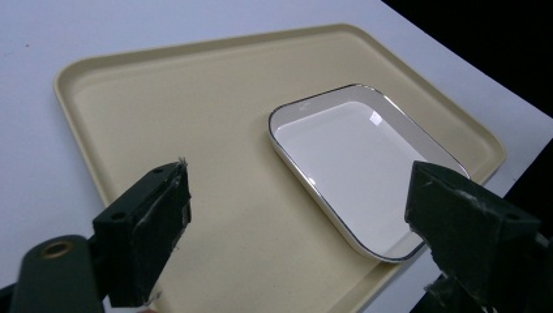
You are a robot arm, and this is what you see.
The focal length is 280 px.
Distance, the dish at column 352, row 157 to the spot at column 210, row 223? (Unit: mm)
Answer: 143
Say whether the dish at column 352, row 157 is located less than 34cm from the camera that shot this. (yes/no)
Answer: yes
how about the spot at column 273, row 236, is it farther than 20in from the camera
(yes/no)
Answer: no
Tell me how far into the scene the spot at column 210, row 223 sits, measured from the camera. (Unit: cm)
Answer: 18.6
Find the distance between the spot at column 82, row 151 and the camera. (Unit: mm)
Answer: 180
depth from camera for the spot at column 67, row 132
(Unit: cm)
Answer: 19.8
